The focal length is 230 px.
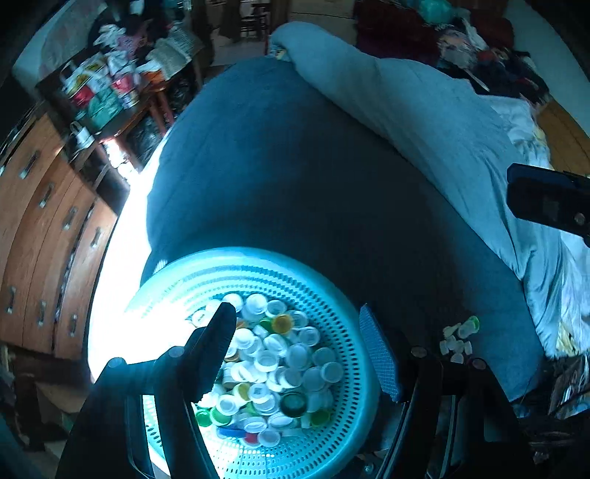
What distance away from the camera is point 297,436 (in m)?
0.24

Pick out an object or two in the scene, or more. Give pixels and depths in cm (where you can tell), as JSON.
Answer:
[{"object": "light blue quilt", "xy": [424, 121], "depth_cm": 47.7}, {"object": "floor", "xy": [228, 49]}, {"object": "cluttered side table", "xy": [111, 96]}, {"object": "round turquoise perforated basket", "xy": [342, 323], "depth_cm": 26.4}]

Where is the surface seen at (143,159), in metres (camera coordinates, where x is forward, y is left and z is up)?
(0.950, 0.812, 0.492)

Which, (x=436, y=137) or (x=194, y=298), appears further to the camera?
(x=436, y=137)

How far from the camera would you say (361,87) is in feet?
1.75

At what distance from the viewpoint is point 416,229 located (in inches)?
16.34

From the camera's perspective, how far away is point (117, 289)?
317 millimetres

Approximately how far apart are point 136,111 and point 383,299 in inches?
48.19

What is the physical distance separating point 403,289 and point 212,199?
15.20 inches

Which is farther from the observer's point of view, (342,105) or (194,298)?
(342,105)

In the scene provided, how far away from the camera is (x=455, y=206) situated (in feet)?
1.51

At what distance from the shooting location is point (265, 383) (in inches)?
10.35

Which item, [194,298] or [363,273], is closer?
[194,298]

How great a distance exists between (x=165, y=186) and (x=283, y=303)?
1.106 ft

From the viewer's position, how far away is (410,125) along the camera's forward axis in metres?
0.50

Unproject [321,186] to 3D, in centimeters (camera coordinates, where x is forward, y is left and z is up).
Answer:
(43.2, -5.4, 12.6)

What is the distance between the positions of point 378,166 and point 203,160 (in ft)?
1.31

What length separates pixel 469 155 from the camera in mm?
419
